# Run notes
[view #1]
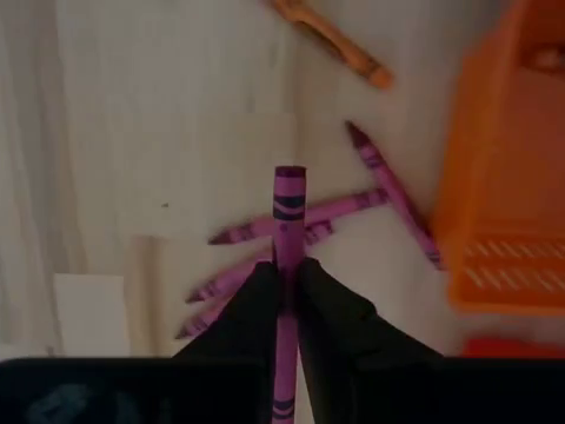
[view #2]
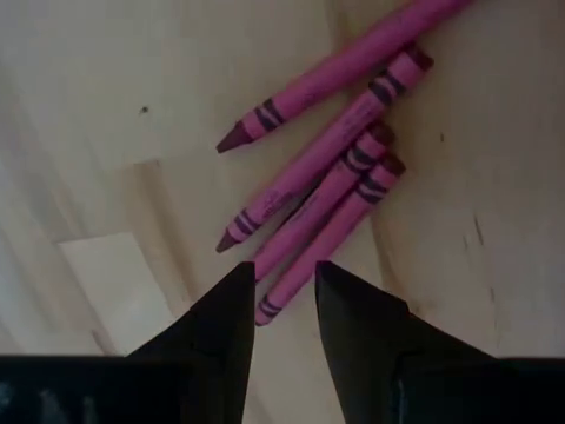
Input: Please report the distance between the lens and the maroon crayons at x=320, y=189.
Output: 121 millimeters
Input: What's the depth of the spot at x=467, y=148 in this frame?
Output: 112 millimeters
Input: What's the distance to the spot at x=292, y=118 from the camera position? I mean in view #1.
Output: 185 millimeters
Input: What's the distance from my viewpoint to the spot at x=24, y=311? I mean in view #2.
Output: 189 millimeters
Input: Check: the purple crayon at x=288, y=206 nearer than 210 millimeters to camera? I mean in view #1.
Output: Yes
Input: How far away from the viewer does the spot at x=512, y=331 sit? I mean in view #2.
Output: 135 millimeters
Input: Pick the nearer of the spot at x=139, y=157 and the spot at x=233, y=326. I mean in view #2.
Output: The spot at x=233, y=326
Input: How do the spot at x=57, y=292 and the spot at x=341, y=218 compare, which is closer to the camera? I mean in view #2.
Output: The spot at x=341, y=218
